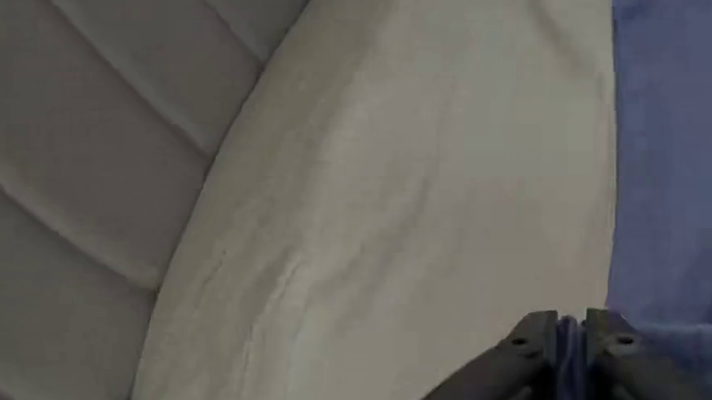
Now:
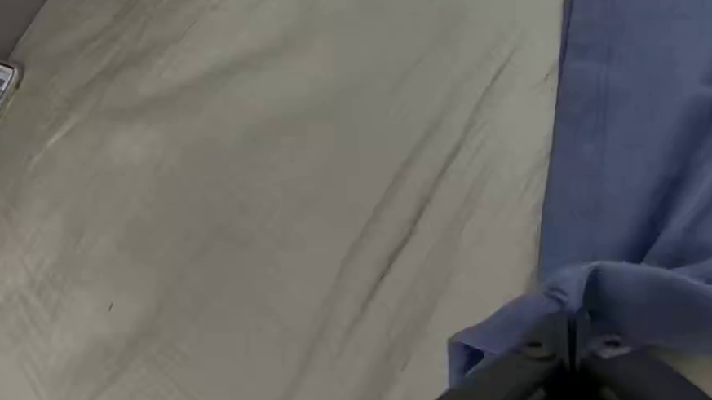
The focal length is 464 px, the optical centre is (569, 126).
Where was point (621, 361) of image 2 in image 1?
on the gripper
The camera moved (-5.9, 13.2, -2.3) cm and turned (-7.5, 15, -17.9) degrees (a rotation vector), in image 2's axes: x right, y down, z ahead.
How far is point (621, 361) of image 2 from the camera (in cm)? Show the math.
Same point in image 1: it moves with the camera, so can't triangulate
Depth by eye ≈ 8.4 cm
